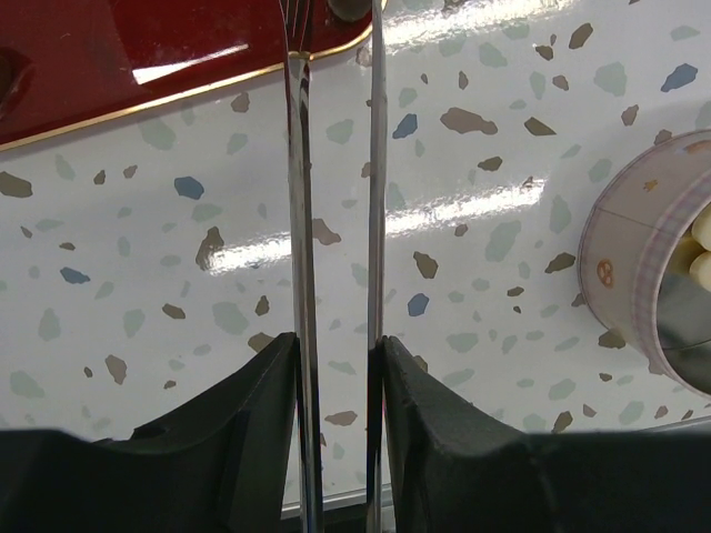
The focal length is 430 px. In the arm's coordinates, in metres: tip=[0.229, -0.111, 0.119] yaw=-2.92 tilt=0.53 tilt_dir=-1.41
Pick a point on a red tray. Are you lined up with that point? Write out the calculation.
Red tray: at (92, 61)
Where the gripper would land: (339, 254)
Gap right in the picture ≈ -0.119 m
Gap up in the picture ≈ 0.100 m
Picture right, in the arm's axes = (cos(yaw), sin(yaw)) = (cos(-2.92), sin(-2.92)) = (-0.976, -0.220)
Picture up, in the arm's axes = (-sin(yaw), cos(yaw)) = (0.220, -0.976)
Move = gap right × picture right + gap up × picture up = -0.119 × (-0.976, -0.220) + 0.100 × (0.220, -0.976) = (0.138, -0.071) m
New position = tip + move = (0.229, -0.111) + (0.138, -0.071) = (0.367, -0.182) m
Distance to move = √(0.138² + (-0.071)²) = 0.155 m
Lined up (within 0.02 m)? 0.155 ≥ 0.02, so no
